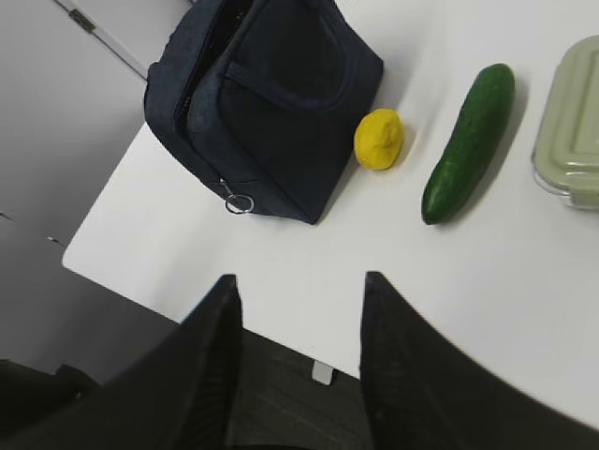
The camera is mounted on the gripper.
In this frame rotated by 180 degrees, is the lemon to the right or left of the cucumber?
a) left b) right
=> b)
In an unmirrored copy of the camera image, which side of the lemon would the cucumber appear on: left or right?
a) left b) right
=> b)
